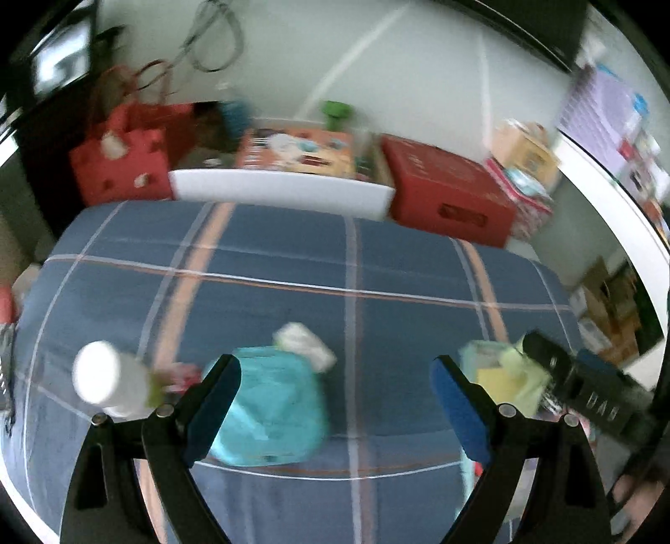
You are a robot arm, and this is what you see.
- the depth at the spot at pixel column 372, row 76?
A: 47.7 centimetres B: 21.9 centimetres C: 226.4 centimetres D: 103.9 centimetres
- A
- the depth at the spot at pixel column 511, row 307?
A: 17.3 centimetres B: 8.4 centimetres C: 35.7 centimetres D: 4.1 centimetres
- C
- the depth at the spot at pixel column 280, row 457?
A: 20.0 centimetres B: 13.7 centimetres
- B
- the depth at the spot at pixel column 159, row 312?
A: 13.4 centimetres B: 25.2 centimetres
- B
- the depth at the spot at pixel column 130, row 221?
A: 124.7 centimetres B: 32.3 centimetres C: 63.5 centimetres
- B
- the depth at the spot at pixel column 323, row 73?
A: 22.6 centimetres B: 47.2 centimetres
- B
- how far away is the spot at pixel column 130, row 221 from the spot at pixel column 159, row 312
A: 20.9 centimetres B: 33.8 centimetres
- A
